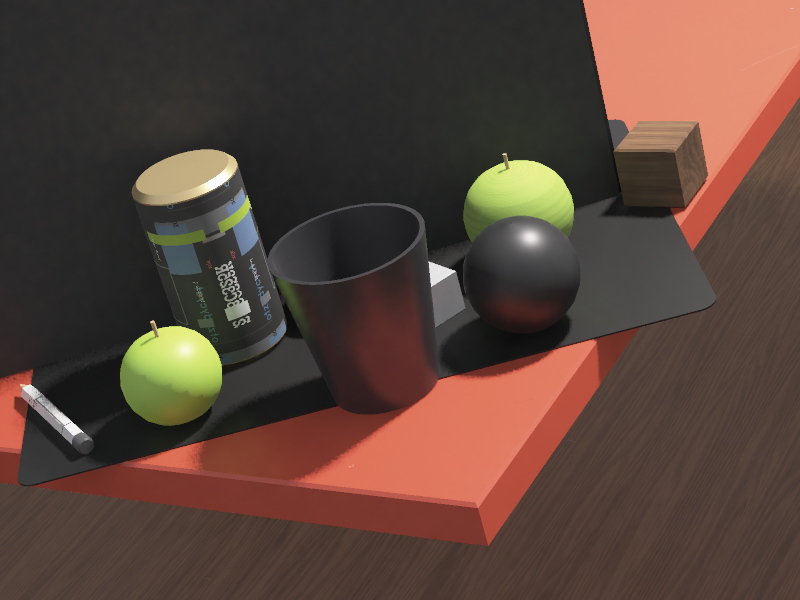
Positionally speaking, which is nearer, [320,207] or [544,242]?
[544,242]

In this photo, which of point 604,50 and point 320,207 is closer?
point 320,207

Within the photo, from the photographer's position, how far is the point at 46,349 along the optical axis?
123.7cm

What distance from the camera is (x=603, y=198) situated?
125.3cm

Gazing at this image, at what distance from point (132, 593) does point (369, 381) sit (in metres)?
1.469

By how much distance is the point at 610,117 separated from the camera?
136.4cm

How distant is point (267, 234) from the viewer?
4.022 feet

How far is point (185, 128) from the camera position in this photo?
1.185 m

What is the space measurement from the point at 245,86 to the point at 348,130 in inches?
2.83

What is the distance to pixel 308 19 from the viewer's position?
116.6 centimetres

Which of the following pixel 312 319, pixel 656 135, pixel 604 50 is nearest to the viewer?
pixel 312 319

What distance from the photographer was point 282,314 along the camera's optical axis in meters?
1.192

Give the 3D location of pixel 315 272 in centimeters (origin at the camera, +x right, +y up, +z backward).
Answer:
(-4.9, 1.6, -111.4)

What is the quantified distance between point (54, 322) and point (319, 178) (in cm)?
19.5

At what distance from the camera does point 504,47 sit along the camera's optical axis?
1.194 m

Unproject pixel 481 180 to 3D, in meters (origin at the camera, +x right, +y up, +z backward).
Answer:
(0.051, 0.074, -1.183)

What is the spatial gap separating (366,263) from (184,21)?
187 millimetres
